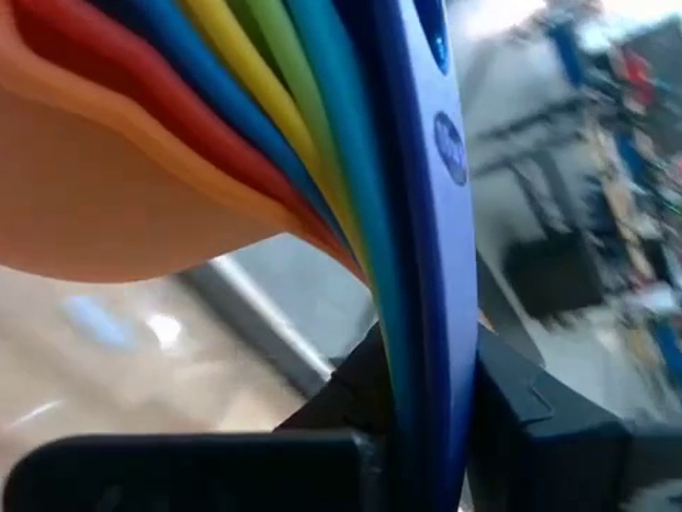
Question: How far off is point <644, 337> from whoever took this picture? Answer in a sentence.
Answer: From the viewpoint of this photo, point <644, 337> is 3.69 m away.

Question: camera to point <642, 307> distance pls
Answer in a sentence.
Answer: From the lens, point <642, 307> is about 3.53 m away.

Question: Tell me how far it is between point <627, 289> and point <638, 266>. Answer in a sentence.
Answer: The distance separating point <627, 289> and point <638, 266> is roughly 0.23 m.

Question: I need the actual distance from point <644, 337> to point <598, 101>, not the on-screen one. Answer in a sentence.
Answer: Point <644, 337> and point <598, 101> sit about 2.10 m from each other.

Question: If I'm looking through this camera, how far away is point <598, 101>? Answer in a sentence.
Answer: Looking through the camera, point <598, 101> is about 2.86 m away.

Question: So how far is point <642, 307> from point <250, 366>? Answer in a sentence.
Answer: The vector from point <642, 307> to point <250, 366> has a length of 4.07 m.

